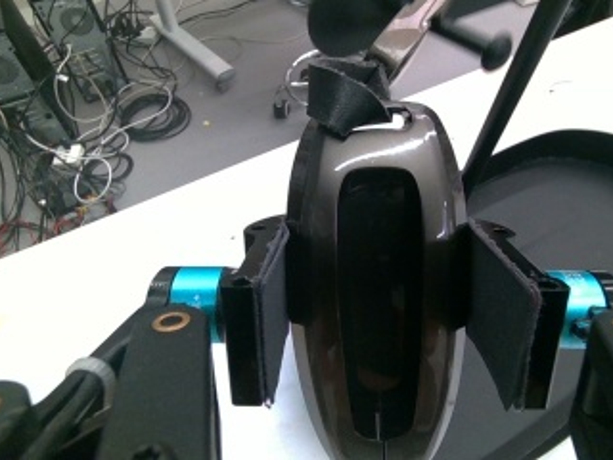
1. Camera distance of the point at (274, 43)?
About 1642 millimetres
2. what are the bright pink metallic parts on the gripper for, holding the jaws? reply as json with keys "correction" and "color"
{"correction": "the metallic parts by the jaws aren't pink, they're blue", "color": "blue"}
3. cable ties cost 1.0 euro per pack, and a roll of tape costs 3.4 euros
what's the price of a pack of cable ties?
a pack of cable ties costs 1.0 euro.
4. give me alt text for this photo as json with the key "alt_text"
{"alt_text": "a robot gripper holding a glossy dark oblong object above a white table, with a pile of tangled cables on the grey floor behind"}
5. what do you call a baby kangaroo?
a joey
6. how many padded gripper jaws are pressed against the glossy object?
there are two padded jaws, one on each side.
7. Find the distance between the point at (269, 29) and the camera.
About 1707 millimetres
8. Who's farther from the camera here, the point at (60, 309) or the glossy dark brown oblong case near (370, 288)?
The point at (60, 309)
